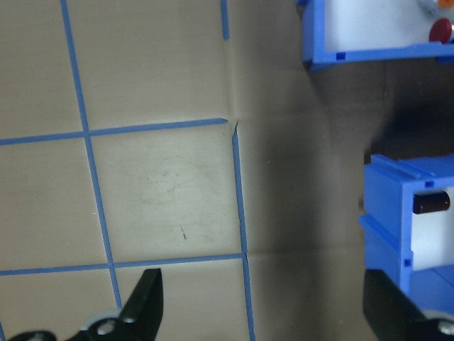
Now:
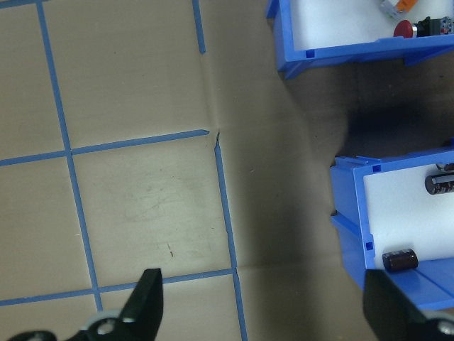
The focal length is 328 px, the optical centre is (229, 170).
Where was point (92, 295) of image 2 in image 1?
[107, 269]
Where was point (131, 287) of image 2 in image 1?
[143, 266]
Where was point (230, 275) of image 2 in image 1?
[240, 259]
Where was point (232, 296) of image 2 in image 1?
[240, 279]
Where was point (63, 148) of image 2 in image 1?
[81, 129]
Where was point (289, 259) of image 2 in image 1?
[298, 249]
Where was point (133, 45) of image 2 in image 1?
[153, 25]
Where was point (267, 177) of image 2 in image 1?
[283, 169]
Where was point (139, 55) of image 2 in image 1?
[160, 36]
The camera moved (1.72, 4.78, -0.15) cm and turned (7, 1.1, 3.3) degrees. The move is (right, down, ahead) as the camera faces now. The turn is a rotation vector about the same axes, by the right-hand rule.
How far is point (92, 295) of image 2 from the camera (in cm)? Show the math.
Match in image 1: (107, 269)
Lens distortion: small
Corrected for the turn = (107, 269) rotated by (-7, -1.1, -3.3) degrees = (101, 323)
Shift in y = 323 - 295 = 28 px
Pixels from centre = 323 - 170 = 153 px
Depth = (focal length × move down - pixels from centre × move ahead) / shift = (328 × 4.78 - 153 × (-0.15)) / 28 = (1567.84 - (-22.95)) / 28 = 1590.79 / 28 = 56.8 cm
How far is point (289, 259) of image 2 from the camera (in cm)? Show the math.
Match in image 1: (298, 249)
Lens distortion: small
Corrected for the turn = (298, 249) rotated by (-7, -1.1, -3.3) degrees = (300, 288)
Shift in y = 288 - 259 = 29 px
Pixels from centre = 288 - 170 = 118 px
Depth = (focal length × move down - pixels from centre × move ahead) / shift = (328 × 4.78 - 118 × (-0.15)) / 29 = (1567.84 - (-17.7)) / 29 = 1585.54 / 29 = 54.7 cm
